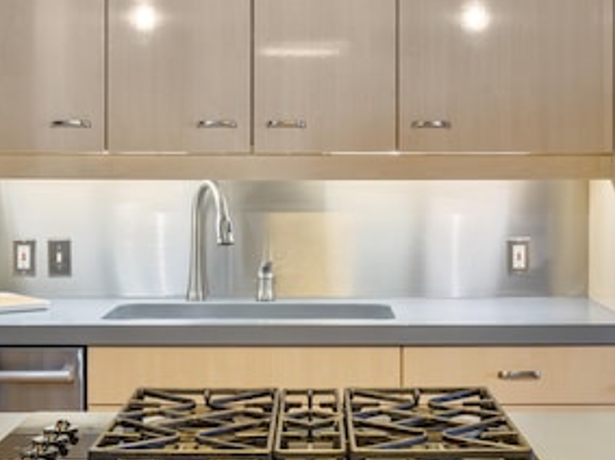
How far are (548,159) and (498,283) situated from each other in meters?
0.54

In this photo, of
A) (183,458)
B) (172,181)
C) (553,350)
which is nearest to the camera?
(183,458)

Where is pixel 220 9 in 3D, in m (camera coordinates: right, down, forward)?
(-0.24, -0.62, 3.16)

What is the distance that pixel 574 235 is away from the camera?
355 centimetres

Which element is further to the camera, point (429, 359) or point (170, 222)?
point (170, 222)

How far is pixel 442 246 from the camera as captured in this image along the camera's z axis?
3.58 m

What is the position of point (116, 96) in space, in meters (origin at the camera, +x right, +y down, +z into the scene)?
(-0.53, -0.37, 3.17)

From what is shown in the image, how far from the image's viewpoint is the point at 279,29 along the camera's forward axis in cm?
316

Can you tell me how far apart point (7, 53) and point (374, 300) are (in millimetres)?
1331

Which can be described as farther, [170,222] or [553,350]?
[170,222]

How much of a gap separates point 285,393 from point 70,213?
1900 millimetres

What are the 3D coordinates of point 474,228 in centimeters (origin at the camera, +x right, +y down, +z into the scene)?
(53, 0, 357)

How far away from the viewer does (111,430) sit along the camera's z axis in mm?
1559

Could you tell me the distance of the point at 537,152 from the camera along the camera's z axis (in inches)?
125

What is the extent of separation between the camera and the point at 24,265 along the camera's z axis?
3577 millimetres

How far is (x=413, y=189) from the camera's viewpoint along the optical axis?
358 cm

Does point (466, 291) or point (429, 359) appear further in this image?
point (466, 291)

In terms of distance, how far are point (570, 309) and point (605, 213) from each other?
31 cm

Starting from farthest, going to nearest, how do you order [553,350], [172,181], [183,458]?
[172,181]
[553,350]
[183,458]

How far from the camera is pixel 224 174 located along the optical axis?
10.5ft

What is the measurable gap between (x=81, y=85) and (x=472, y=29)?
110cm

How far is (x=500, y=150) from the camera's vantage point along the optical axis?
10.4 ft

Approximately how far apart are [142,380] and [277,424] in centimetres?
143
